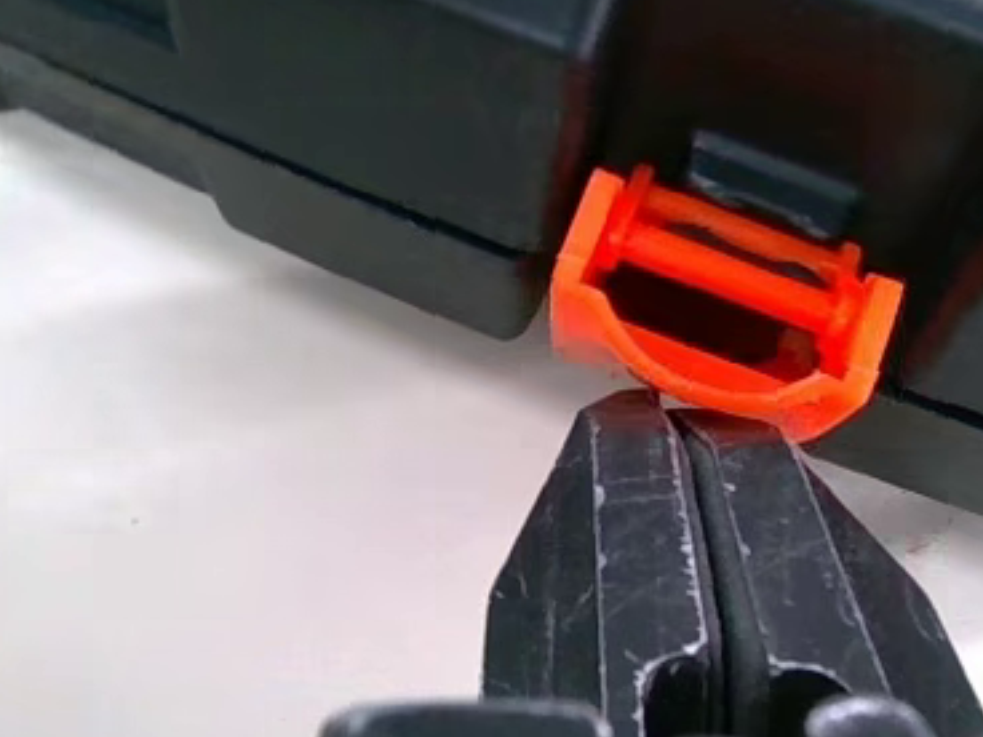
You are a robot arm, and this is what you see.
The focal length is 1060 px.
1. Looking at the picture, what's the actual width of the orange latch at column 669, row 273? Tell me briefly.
Around 1.6 cm, I'd say.
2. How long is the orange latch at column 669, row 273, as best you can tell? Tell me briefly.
It measures roughly 2.7 cm.
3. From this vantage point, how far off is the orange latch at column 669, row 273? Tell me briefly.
It's about 8.3 cm away.
